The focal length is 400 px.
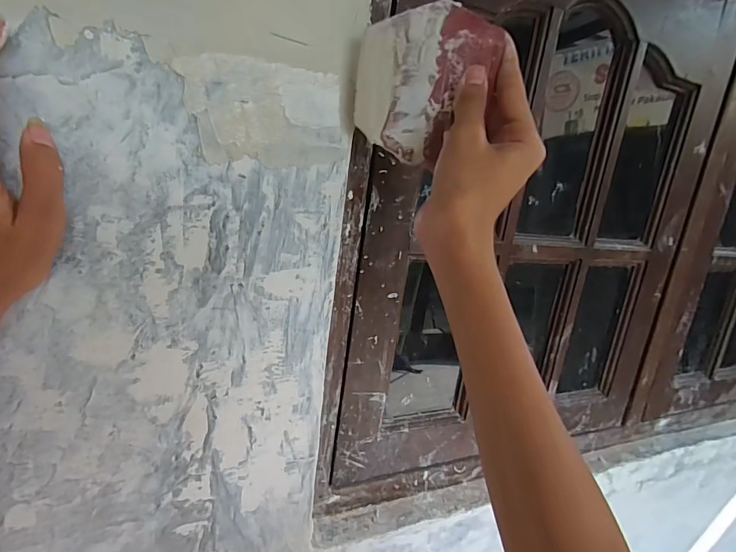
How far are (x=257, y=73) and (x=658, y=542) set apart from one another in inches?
39.01

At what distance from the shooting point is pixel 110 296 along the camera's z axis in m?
0.259

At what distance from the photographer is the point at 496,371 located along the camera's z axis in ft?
0.821

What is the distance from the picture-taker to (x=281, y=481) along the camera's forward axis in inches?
14.33

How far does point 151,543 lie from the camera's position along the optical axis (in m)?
0.320

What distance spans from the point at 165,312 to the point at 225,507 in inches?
7.43

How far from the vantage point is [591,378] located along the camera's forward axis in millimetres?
613

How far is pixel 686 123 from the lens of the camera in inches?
21.09

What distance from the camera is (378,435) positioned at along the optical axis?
0.446 meters

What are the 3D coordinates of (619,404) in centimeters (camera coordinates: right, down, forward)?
(37.8, 19.4, 63.6)

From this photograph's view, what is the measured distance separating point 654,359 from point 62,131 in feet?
2.539

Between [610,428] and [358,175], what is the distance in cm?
57.5

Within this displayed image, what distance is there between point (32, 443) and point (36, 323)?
0.296 feet

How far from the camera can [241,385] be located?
0.321 metres

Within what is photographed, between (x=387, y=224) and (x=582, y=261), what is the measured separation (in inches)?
11.10

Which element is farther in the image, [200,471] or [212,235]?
[200,471]

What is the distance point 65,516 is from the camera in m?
0.284

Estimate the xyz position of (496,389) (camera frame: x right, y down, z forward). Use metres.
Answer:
(0.077, 0.069, 0.250)

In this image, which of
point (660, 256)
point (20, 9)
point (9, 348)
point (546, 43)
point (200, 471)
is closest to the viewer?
point (20, 9)

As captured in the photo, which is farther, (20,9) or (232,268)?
(232,268)

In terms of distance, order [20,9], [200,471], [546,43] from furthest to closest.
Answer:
1. [546,43]
2. [200,471]
3. [20,9]

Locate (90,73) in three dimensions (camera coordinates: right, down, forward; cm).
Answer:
(-16.6, -12.1, 22.0)

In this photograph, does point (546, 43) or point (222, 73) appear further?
point (546, 43)
